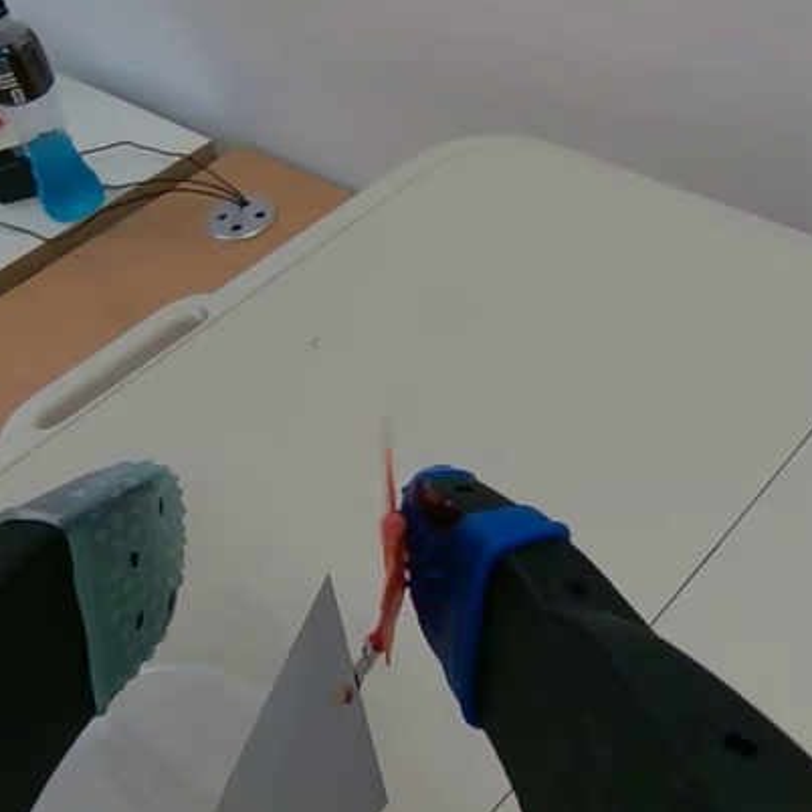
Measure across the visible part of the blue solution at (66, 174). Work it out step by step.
True span: about 5.8 cm
Edges: (38, 188), (85, 165)
Span in the image = sqrt((85 - 38)^2 + (188 - 165)^2) = 52 px
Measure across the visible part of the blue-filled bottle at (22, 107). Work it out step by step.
True span: about 5.7 cm
Edges: (5, 116), (53, 92)
Span in the image = sqrt((53 - 5)^2 + (116 - 92)^2) = 54 px
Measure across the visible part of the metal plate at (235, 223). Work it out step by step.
True span: about 7.4 cm
Edges: (208, 227), (275, 210)
Span in the image = sqrt((275 - 208)^2 + (227 - 210)^2) = 69 px
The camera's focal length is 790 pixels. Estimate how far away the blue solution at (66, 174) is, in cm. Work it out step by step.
Depth = focal length * true span / span in the image = 790 * 5.8 / 52 = 88.1 cm
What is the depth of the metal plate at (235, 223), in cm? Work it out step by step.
Depth = focal length * true span / span in the image = 790 * 7.4 / 69 = 84.7 cm
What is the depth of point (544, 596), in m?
0.076
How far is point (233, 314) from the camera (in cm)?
40.9
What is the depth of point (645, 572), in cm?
29.0
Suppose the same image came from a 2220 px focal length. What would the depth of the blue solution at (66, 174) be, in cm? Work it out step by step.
Depth = focal length * true span / span in the image = 2220 * 5.8 / 52 = 247.6 cm
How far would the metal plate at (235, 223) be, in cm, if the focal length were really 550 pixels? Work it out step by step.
Depth = focal length * true span / span in the image = 550 * 7.4 / 69 = 59.0 cm
